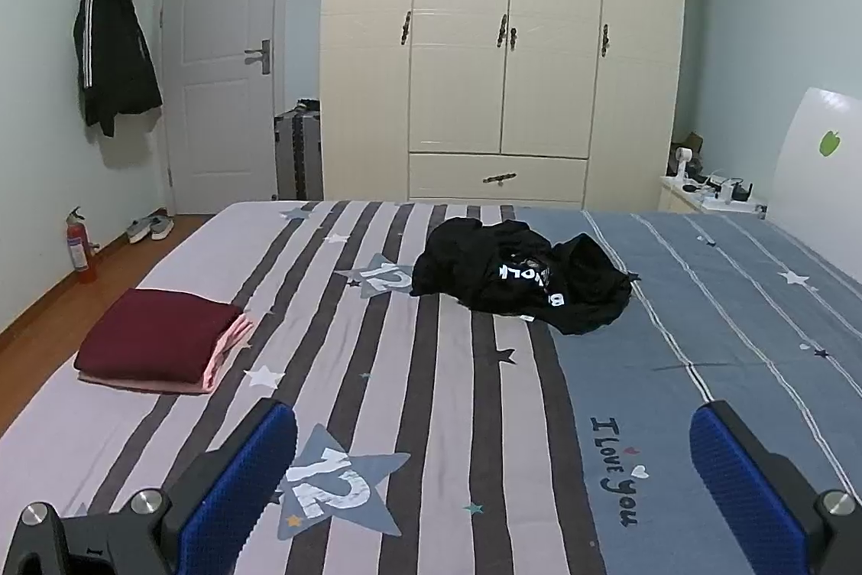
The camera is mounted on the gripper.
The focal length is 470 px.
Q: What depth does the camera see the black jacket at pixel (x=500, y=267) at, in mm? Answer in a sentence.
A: It's 905 millimetres away.
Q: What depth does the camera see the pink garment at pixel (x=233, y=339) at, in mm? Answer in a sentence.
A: It's 721 millimetres away.
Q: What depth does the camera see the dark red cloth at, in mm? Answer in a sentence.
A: It's 635 millimetres away.
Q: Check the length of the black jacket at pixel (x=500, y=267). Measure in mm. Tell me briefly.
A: Around 432 millimetres, longest side.
